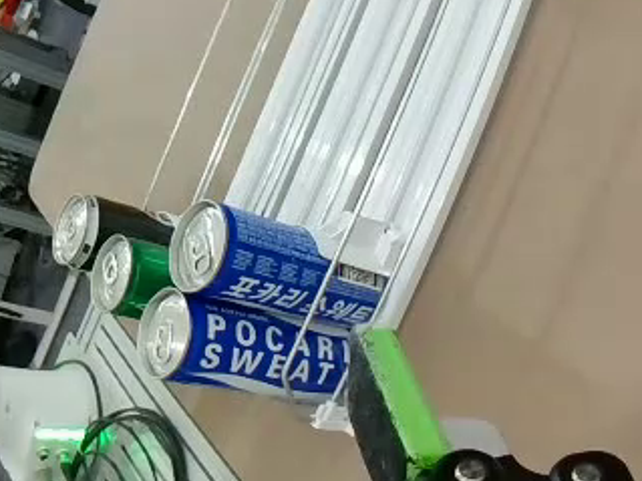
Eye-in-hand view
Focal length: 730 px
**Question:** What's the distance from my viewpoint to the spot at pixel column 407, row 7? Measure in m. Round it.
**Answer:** That's 0.51 m.

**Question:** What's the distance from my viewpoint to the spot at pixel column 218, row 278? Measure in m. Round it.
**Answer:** That's 0.38 m.

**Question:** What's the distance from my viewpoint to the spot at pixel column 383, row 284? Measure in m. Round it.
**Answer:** That's 0.46 m.

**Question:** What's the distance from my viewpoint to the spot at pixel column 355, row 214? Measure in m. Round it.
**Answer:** That's 0.47 m.

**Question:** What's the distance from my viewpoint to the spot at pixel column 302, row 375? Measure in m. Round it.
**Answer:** That's 0.44 m.

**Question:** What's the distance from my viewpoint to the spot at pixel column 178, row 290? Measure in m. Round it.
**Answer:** That's 0.40 m.

